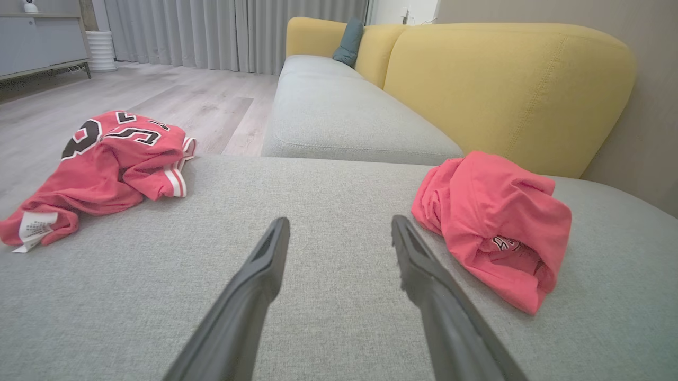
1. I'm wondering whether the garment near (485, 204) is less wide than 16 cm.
Yes.
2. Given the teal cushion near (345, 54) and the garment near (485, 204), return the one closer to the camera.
It's the garment.
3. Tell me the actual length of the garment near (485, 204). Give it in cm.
I'd guess 16.9 cm.
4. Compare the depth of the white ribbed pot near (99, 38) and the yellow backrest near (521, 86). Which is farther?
The farther one is the white ribbed pot.
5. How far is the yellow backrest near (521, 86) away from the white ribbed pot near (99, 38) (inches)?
roughly 136.4 in
